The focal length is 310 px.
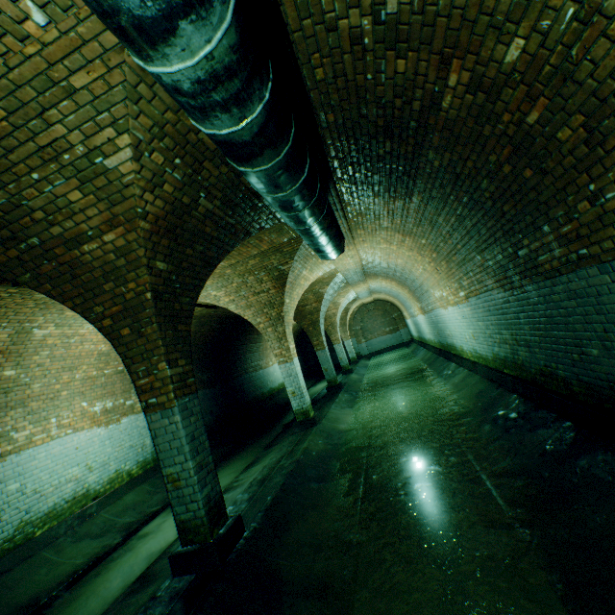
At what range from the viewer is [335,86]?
121 inches

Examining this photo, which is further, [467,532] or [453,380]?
[453,380]

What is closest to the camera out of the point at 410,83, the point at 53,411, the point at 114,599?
the point at 410,83

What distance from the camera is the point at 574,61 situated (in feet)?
6.48

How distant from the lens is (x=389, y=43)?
2547 mm

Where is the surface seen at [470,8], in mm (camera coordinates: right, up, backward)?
(1105, 2031, -2086)

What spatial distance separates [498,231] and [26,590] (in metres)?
9.20

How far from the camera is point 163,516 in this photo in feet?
22.4

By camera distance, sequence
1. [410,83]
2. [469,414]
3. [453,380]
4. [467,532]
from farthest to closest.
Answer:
[453,380] > [469,414] > [467,532] > [410,83]

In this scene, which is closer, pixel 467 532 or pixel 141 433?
pixel 467 532

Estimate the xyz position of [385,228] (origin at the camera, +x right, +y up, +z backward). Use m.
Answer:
(1.85, 1.88, -7.28)

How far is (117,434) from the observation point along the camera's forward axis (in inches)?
329

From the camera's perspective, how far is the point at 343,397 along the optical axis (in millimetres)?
11547

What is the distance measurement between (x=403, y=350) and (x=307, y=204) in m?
22.9

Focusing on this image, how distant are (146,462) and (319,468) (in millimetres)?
5981

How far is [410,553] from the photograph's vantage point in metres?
3.30

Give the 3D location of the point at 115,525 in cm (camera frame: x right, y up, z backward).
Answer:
(-418, -475, -671)

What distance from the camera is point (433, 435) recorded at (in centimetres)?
619

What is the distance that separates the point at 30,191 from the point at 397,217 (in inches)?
226

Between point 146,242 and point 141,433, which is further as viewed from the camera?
point 141,433

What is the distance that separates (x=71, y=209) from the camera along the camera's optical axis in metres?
3.05

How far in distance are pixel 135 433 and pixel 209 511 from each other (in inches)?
261

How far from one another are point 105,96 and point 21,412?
23.3 ft
